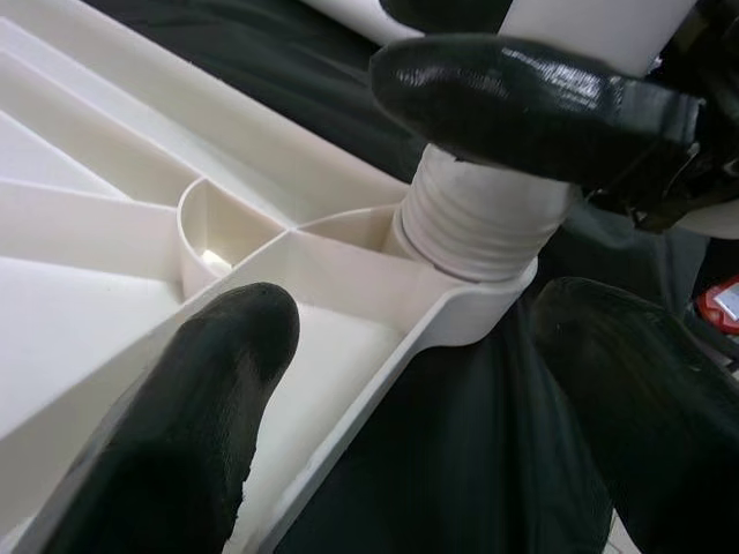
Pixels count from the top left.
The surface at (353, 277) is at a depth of 17 centimeters.
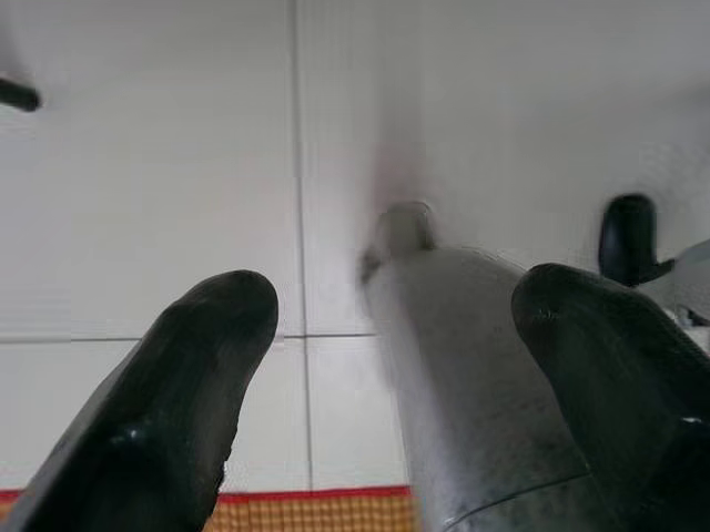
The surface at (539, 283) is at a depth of 9 centimeters.
